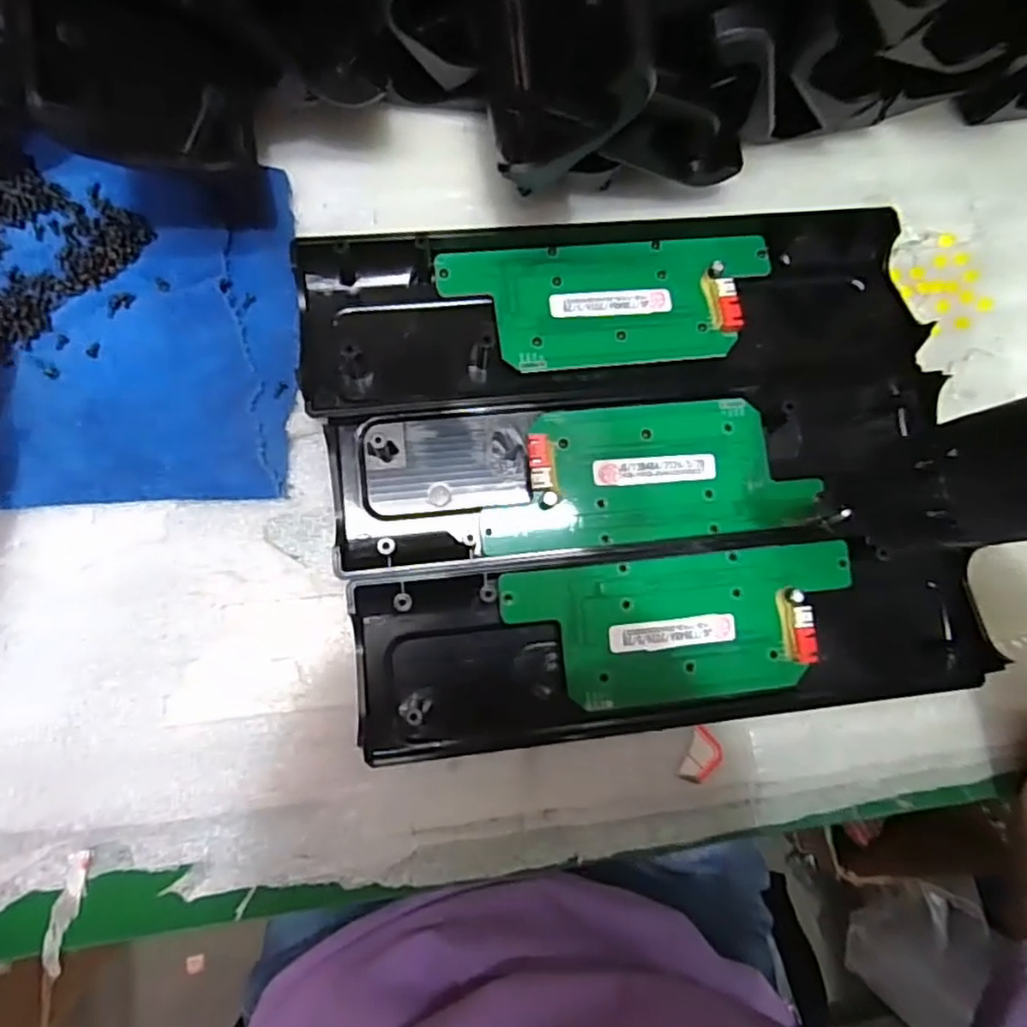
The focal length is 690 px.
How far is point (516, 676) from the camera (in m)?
0.26
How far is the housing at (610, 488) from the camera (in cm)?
26.5
